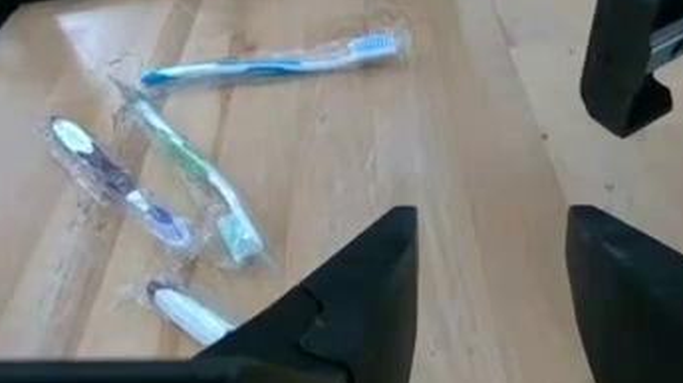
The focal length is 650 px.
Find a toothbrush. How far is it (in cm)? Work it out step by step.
Pixel: (376, 46)
Endpoints: (148, 87), (402, 42)
Size in pixels = sqrt((402 - 148)^2 + (87 - 42)^2) = 258 px
Physical size ≈ 18.3 cm
Distance = focal length * physical size / size in pixels = 650 * 18.3 / 258 = 46.1 cm
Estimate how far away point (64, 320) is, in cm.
30.2
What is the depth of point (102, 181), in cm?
37.7
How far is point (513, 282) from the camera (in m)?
0.29
